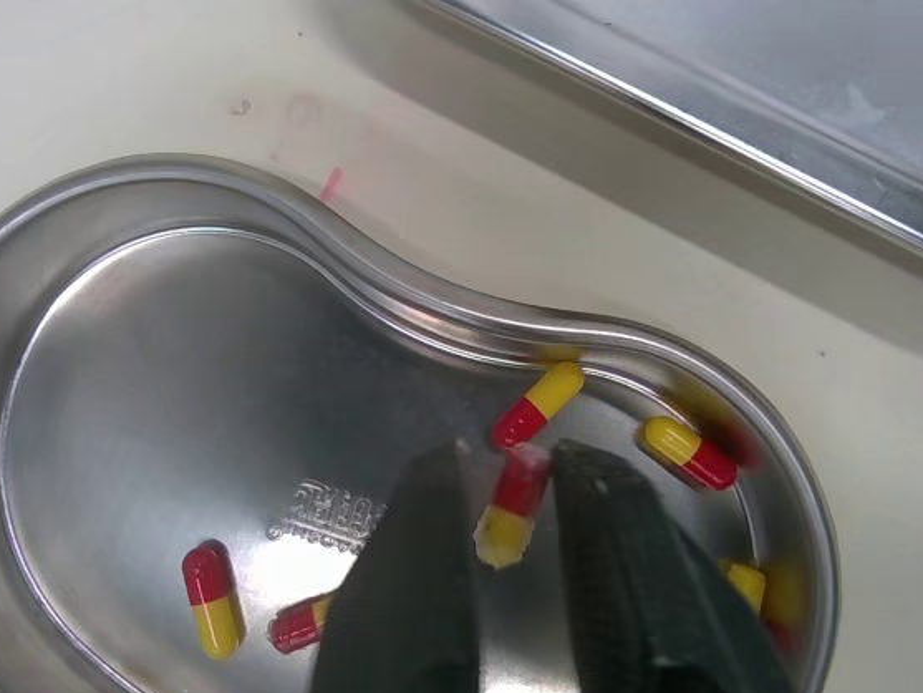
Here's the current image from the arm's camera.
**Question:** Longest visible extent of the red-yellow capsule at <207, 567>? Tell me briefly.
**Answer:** Around 2.3 centimetres, longest side.

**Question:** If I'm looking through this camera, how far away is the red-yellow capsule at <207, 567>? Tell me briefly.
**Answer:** Somewhere near 13.5 centimetres.

